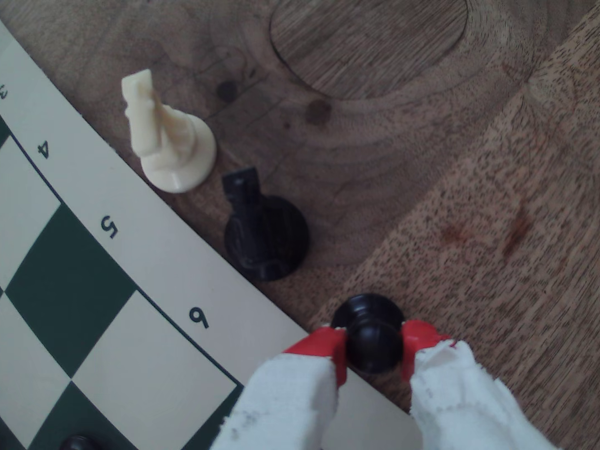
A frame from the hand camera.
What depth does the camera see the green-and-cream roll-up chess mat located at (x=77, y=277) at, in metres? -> 0.13 m.
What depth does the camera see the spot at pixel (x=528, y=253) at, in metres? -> 0.13 m.
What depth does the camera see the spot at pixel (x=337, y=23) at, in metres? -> 0.14 m.
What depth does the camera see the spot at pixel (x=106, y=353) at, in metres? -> 0.13 m.
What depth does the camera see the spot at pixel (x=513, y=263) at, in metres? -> 0.13 m.
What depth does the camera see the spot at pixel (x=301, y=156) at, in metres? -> 0.14 m.
